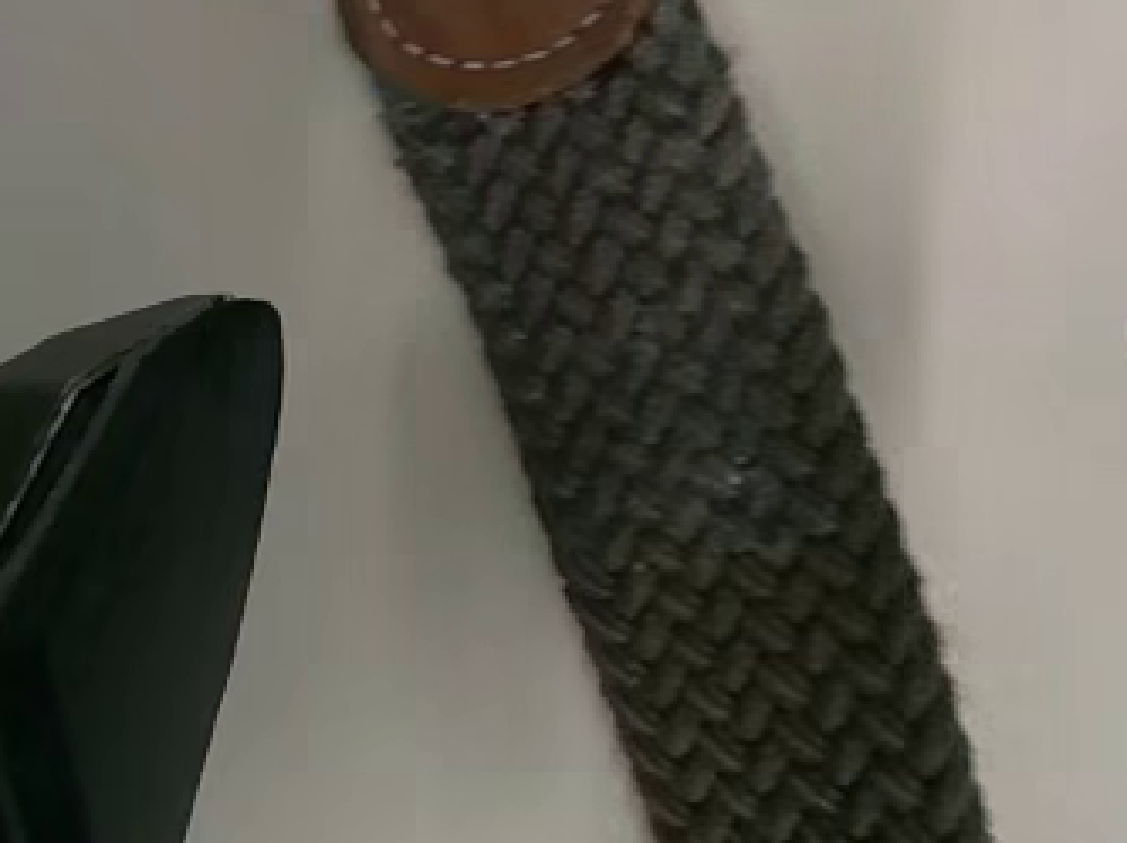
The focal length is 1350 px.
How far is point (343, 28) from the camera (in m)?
0.127
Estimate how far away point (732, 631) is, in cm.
11.8
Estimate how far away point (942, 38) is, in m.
0.128
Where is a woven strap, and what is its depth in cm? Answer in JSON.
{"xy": [705, 479], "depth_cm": 12.0}
